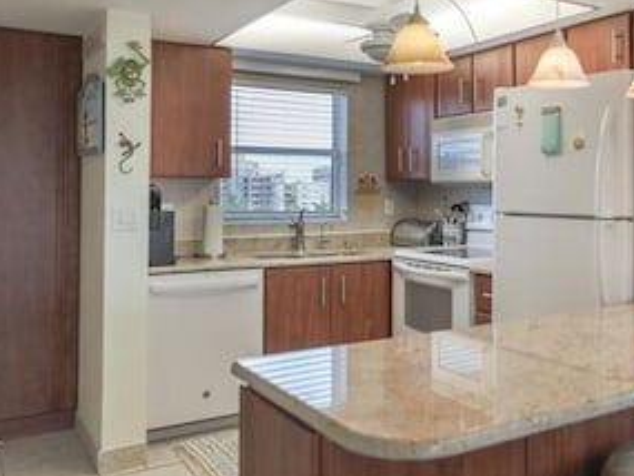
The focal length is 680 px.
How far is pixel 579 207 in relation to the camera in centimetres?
266

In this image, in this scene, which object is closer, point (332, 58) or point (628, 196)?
point (628, 196)

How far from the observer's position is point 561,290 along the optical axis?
277 centimetres

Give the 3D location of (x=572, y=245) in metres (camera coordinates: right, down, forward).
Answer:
(1.06, 0.03, 2.70)

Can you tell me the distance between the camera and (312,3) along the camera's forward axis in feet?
12.8

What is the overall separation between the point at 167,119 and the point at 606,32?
8.18ft

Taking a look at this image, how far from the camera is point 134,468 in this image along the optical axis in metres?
3.54

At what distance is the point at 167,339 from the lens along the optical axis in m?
3.83

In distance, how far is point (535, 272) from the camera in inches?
115

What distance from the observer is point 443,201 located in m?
5.08

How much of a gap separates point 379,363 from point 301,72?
334 cm

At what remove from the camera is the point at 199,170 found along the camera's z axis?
4188mm

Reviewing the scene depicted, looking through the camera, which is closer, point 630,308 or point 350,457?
point 350,457

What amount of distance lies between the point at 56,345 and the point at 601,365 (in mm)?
3178

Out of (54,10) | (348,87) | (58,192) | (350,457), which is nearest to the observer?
(350,457)

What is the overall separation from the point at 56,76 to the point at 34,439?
195 cm

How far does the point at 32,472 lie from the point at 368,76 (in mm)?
3279

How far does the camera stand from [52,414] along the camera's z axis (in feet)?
13.3

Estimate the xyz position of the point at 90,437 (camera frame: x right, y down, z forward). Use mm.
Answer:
(-1112, 988, 3748)

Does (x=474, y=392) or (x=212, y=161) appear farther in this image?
(x=212, y=161)

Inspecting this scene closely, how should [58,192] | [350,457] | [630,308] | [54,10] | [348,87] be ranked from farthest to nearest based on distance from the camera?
1. [348,87]
2. [58,192]
3. [54,10]
4. [630,308]
5. [350,457]

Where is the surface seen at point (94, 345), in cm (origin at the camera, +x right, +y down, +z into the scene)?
(-107, 52, 364)

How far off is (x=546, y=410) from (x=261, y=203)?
371 cm
